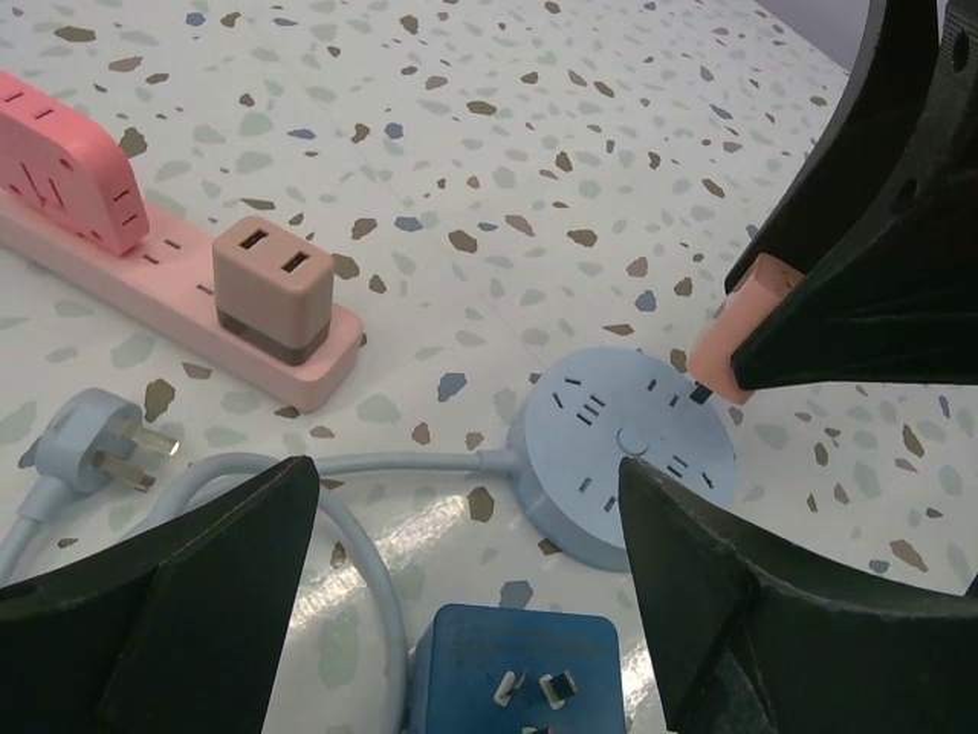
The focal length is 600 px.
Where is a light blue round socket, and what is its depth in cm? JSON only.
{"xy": [608, 404], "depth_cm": 27.2}
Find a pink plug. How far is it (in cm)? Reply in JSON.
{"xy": [63, 164], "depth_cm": 21.3}
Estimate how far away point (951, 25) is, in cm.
13.0
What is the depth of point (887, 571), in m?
0.294
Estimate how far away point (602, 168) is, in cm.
41.0
